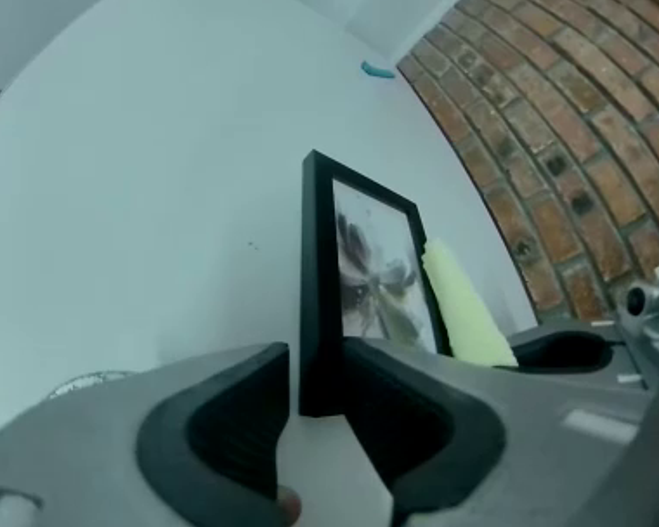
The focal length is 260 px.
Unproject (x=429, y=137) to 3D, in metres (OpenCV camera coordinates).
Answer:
(0.182, -0.220, 0.418)

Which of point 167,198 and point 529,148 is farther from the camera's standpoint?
point 529,148

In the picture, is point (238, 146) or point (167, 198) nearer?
point (167, 198)

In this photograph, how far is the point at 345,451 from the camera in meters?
0.111

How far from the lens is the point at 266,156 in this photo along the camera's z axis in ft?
0.493

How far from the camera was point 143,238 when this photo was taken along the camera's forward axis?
0.091 m

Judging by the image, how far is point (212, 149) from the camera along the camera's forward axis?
0.127 metres

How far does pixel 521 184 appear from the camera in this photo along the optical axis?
0.401 metres

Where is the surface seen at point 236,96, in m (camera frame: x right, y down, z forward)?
(-0.066, -0.118, 0.156)

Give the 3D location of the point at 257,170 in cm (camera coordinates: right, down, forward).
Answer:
(-4.2, -5.3, 14.1)

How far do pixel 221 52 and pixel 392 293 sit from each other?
0.234 metres

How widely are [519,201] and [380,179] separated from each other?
0.344m

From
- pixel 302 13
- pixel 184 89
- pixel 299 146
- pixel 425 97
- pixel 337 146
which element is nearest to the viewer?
pixel 184 89

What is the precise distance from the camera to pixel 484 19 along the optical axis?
0.402 meters

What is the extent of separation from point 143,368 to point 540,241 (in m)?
0.521

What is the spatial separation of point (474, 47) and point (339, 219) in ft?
2.072

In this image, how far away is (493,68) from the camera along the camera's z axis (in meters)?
0.412

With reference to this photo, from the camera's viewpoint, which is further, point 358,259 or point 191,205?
point 358,259

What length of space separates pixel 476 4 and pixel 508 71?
0.810ft

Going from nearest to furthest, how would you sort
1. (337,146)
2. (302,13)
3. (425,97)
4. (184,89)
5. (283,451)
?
(283,451), (184,89), (337,146), (302,13), (425,97)

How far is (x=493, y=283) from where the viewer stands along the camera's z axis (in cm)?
30.5

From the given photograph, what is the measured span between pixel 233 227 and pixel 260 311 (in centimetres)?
4.1

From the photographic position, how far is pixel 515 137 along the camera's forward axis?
39.9cm
